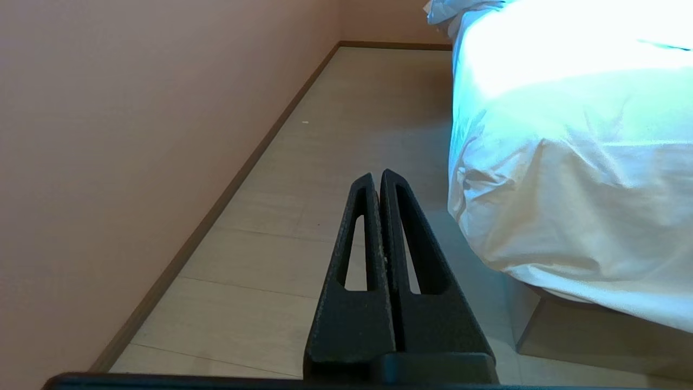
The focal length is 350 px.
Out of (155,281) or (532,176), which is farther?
(155,281)

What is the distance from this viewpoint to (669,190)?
0.430m

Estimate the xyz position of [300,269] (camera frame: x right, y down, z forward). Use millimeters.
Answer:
(-132, 194, 973)

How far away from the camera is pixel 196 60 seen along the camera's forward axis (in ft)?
3.191

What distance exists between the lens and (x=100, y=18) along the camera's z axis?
67.3 cm

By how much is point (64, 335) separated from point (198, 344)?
0.835 feet

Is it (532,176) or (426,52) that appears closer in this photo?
(532,176)

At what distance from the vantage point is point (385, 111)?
1.761m

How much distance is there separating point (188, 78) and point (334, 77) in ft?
4.216

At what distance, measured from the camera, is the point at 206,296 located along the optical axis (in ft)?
2.969

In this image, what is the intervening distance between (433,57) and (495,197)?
2.225m

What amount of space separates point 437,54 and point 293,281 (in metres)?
2.134

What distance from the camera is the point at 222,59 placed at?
109.8cm

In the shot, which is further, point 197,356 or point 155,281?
point 155,281

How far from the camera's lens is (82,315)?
690 mm

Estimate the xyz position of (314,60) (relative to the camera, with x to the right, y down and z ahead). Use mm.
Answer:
(-199, -795, 2027)

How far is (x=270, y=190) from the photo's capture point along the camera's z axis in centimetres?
125.4

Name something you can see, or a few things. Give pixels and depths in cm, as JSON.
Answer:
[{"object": "bed", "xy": [596, 335], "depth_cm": 67.9}]
